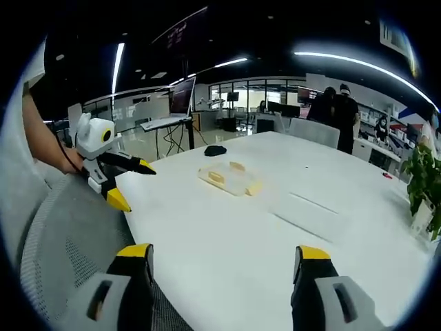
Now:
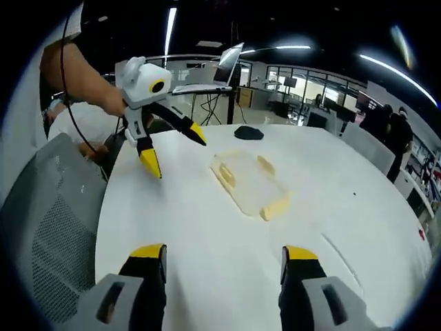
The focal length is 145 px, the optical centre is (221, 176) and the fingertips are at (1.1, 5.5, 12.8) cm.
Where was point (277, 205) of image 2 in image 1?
[255, 185]
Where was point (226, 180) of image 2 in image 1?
[216, 180]
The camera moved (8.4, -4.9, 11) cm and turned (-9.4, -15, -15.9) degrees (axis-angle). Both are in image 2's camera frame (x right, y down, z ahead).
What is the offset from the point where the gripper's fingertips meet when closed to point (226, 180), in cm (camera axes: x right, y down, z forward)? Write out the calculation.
Match in image 1: (216, 180)
Lens distortion: small
Without the rotation = (216, 180) rotated by (9.4, 15, 15.9) degrees = (257, 160)
Disparity in x = 257 - 226 = 31 px
Pixels from centre = 257 - 221 = 36 px
Depth = (focal length * move right - pixels from centre * move ahead) / disparity = (145 * 8.4 - 36 * 11) / 31 = (1218 - 396) / 31 = 822 / 31 = 26.5 cm
Right of the camera = (x - centre x) * depth / focal length = (226 - 221) * 26.5 / 145 = 0.9 cm
Down from the camera = (y - centre y) * depth / focal length = (180 - 176) * 26.5 / 145 = 0.7 cm
Offset = (right, down, depth) - fingertips = (0.9, 0.7, 26.5) - (1.1, 5.5, 12.8) = (-0.2, -4.8, 13.7) cm
Would closing now pinch that exact spot? no
